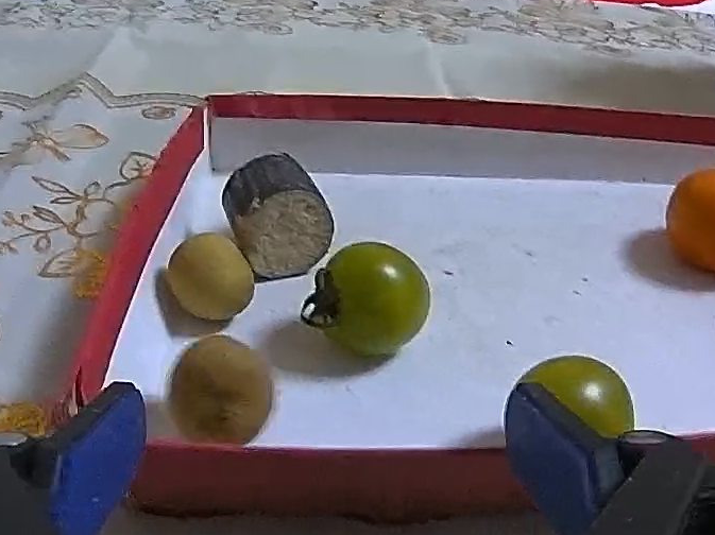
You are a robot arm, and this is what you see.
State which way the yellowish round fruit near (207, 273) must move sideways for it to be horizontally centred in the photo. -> right
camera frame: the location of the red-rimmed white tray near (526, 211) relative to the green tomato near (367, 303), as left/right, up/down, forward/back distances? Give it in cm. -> 7.1 to the right / 2.5 up / 9.6 forward
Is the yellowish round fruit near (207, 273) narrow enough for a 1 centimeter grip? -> Nope
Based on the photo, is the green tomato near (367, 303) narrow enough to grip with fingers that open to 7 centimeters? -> Yep
